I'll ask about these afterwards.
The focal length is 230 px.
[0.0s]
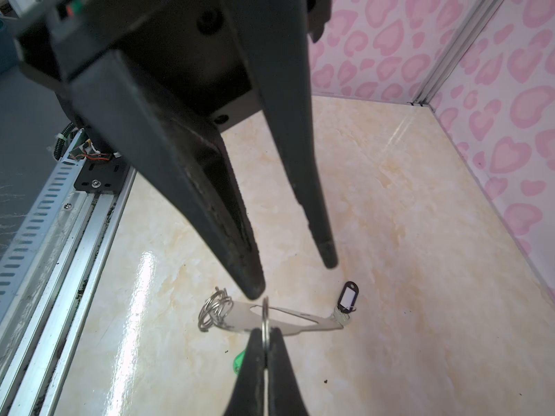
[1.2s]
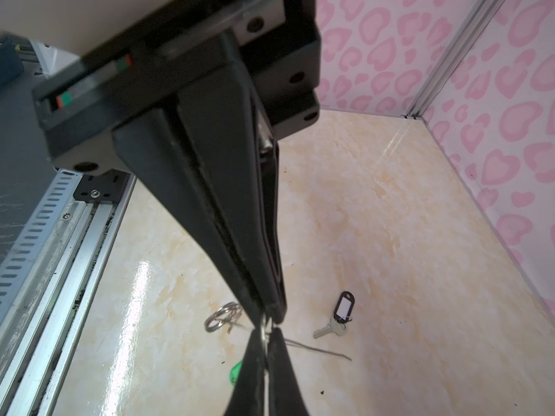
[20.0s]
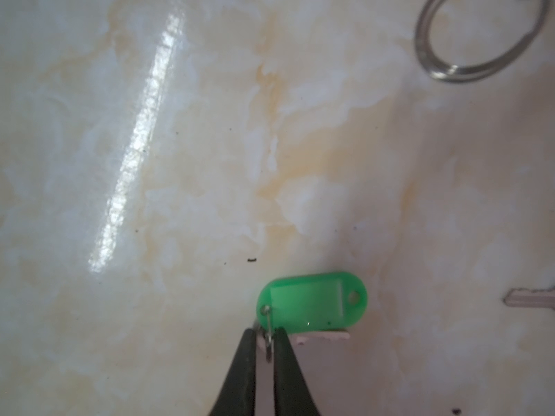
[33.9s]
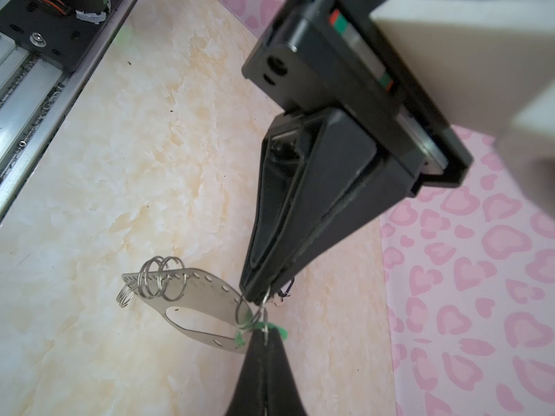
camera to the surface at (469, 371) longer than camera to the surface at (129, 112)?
yes

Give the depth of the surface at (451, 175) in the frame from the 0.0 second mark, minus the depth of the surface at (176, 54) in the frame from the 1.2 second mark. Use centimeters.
47.2

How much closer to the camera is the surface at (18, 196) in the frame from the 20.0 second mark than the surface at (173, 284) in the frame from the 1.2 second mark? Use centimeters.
24.6

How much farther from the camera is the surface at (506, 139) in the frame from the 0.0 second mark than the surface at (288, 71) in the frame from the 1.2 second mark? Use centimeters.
42.9

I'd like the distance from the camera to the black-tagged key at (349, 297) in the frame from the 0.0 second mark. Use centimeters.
35.0

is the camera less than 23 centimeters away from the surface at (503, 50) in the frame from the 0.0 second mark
no

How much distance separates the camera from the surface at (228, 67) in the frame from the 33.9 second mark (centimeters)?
44.6

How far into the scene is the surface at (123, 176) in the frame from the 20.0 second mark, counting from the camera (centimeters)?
8.7

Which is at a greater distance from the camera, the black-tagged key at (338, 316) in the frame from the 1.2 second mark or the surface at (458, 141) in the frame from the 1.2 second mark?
surface at (458, 141) in the frame from the 1.2 second mark

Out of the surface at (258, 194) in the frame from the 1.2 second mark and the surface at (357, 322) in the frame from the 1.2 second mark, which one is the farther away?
surface at (357, 322) in the frame from the 1.2 second mark

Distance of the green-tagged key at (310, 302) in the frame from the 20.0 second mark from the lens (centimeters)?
10.0

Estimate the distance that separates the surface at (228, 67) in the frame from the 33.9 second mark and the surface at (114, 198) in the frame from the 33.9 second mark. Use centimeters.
31.9

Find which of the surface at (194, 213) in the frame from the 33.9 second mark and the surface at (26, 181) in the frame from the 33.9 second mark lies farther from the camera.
surface at (194, 213) in the frame from the 33.9 second mark

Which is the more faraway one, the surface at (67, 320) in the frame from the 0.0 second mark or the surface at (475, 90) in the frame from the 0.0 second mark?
surface at (475, 90) in the frame from the 0.0 second mark

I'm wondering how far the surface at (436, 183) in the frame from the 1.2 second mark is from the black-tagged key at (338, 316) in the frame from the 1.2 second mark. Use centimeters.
40.1

